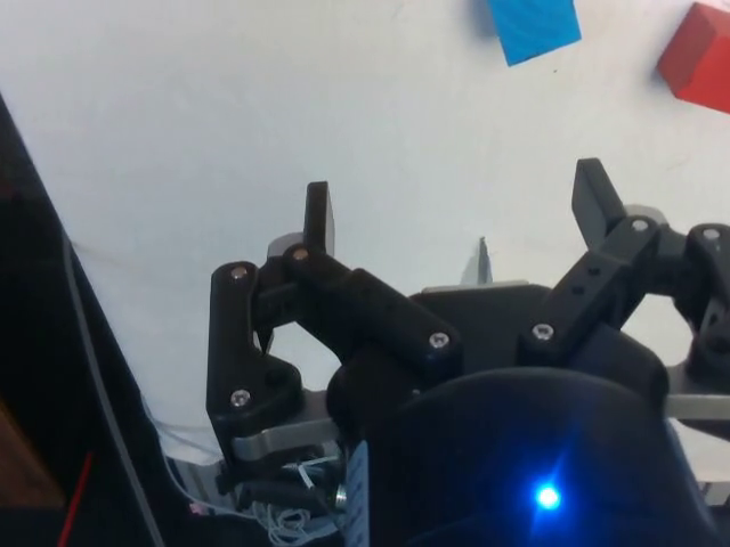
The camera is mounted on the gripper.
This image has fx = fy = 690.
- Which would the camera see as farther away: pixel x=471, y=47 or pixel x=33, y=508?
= pixel x=33, y=508
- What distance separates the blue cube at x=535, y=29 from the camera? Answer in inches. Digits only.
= 17.4
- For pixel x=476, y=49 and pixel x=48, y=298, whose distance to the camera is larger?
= pixel x=48, y=298
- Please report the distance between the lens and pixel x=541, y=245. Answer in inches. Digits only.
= 25.1
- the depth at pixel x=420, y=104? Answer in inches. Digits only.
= 21.2
